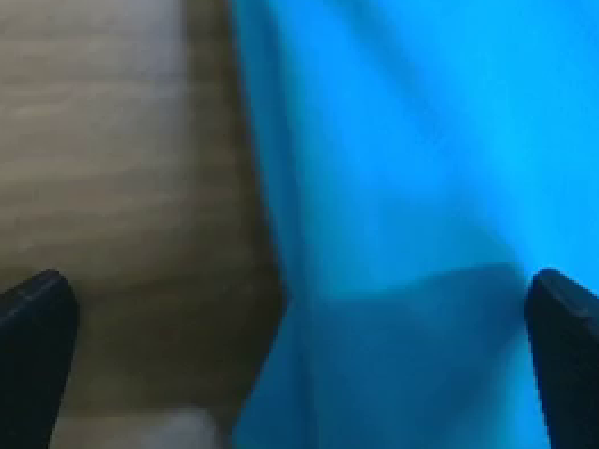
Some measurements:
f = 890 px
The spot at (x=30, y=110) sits 148 mm from the camera.
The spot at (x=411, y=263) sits 148 mm from the camera.
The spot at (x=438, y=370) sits 150 mm from the camera.
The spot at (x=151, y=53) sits 153 mm from the camera.
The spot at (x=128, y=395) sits 164 mm from the camera.
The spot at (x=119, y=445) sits 165 mm from the camera.
